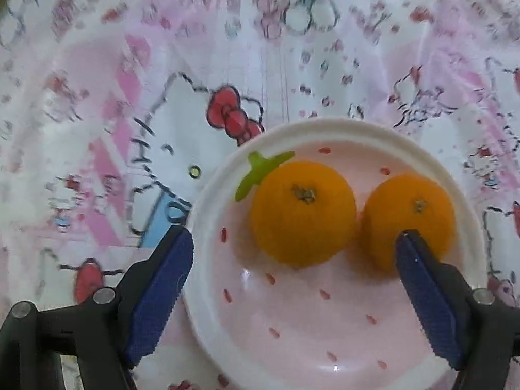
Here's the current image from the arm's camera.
toward the patterned cloth near [206, 6], the camera-relative depth direction for the pink strawberry-print plate near [326, 342]: farther
For the pink strawberry-print plate near [326, 342] to get to the patterned cloth near [206, 6], it must be dragged across the image to the left.
Carrying the patterned cloth near [206, 6] to the orange near [304, 209] means a horizontal move to the right in the frame.
the patterned cloth near [206, 6] is the destination; in depth from the camera, the orange near [304, 209] goes farther
